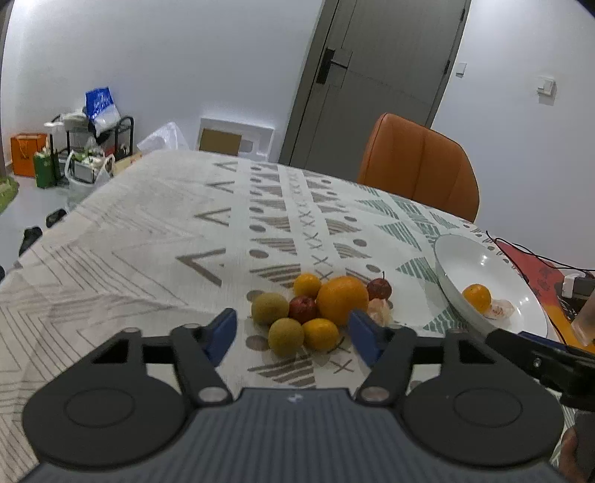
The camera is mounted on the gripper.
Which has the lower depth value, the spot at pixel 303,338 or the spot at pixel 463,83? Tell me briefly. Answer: The spot at pixel 303,338 sits closer.
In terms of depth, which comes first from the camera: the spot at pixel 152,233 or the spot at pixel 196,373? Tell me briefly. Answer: Closer: the spot at pixel 196,373
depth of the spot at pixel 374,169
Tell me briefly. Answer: 0.672 m from the camera.
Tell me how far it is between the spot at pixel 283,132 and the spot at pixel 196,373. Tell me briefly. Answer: roughly 1.681 m
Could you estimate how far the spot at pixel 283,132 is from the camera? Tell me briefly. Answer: Somewhere near 1.578 m.
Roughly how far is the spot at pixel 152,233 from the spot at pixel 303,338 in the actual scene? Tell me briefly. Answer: About 0.178 m, straight-line.
